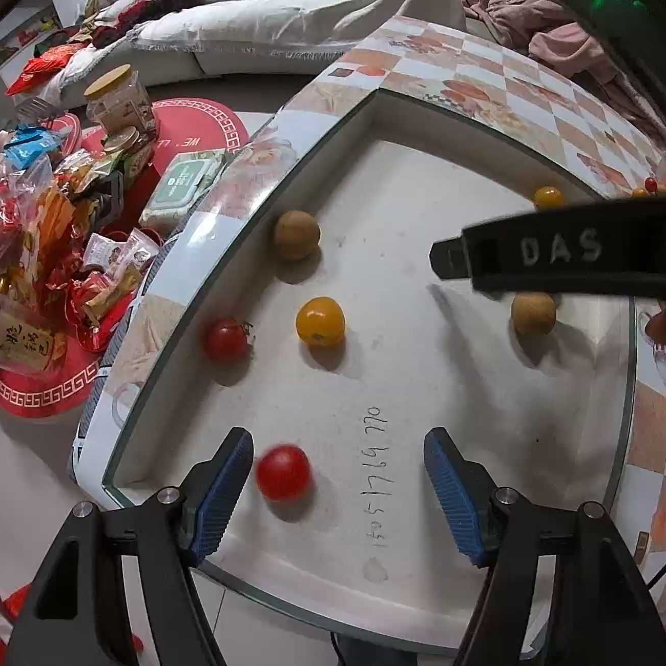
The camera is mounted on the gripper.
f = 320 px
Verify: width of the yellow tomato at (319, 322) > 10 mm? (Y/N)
Y
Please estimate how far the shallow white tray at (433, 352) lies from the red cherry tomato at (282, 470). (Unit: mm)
86 mm
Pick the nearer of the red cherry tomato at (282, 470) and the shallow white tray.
The red cherry tomato
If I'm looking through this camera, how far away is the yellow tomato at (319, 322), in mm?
131 mm
